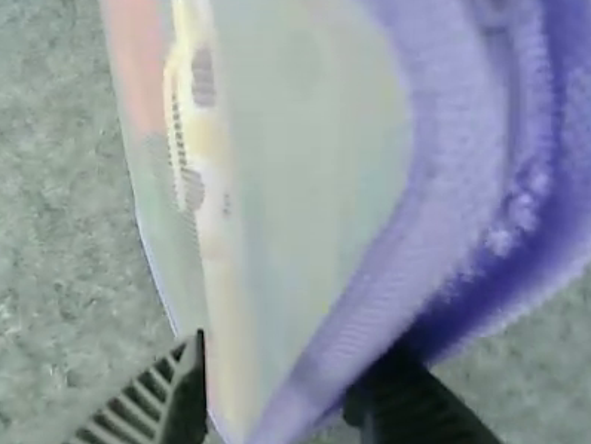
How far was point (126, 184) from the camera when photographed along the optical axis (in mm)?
285

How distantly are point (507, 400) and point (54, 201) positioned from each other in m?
0.201

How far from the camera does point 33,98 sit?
0.296 metres

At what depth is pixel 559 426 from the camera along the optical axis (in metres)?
0.255

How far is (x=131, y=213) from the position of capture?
0.281m

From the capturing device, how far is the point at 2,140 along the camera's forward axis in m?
0.292

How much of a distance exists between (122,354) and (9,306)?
0.053 metres

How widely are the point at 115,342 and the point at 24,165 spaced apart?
0.089 metres

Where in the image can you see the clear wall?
(190, 109)

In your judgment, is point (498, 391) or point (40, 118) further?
point (40, 118)

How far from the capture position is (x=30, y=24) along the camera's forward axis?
306 mm

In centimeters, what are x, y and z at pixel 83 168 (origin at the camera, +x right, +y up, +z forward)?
(-9.2, 2.3, 28.7)

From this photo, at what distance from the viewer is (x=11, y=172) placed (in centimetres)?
28.8

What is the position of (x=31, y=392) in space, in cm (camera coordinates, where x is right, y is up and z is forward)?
(-10.6, -6.9, 26.3)

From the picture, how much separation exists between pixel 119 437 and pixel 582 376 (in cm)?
21.9

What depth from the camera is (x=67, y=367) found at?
26.6cm
